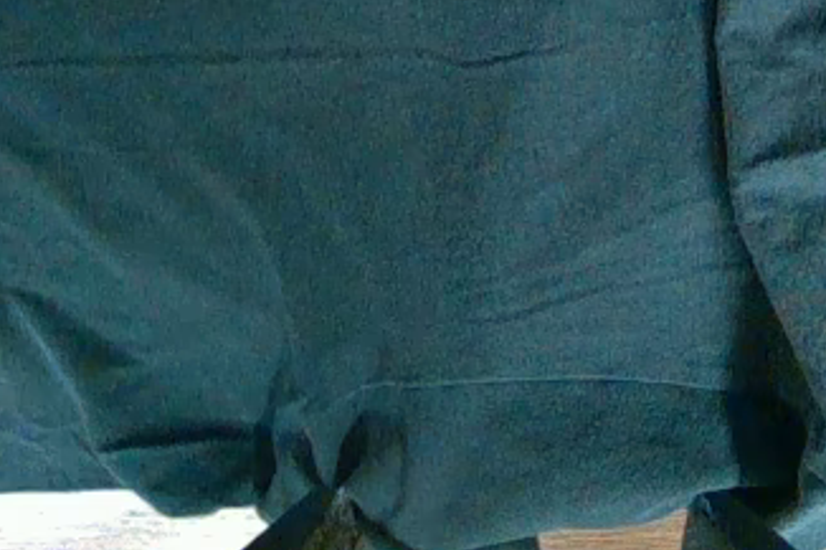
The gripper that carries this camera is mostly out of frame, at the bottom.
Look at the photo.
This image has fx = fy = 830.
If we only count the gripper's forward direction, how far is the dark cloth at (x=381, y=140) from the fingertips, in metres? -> Roughly 0.16 metres
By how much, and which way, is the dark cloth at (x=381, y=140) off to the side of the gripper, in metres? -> 0.04 metres left
